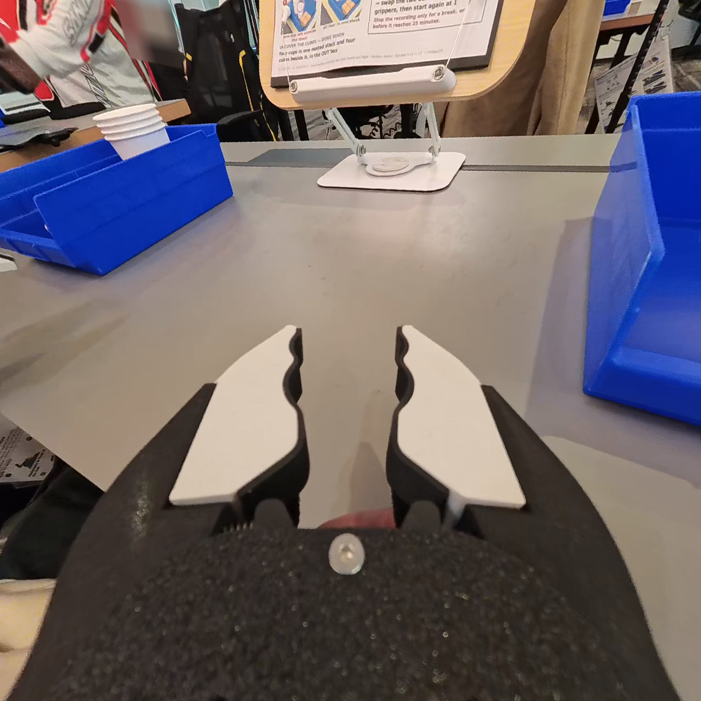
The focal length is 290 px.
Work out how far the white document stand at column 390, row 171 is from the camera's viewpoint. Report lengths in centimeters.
48.5 cm.
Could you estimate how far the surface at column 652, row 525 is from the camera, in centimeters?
14.1 cm.
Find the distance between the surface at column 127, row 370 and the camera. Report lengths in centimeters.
26.2 cm.
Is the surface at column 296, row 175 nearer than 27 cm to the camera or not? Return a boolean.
False
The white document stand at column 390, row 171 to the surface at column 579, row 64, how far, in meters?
1.275 m.
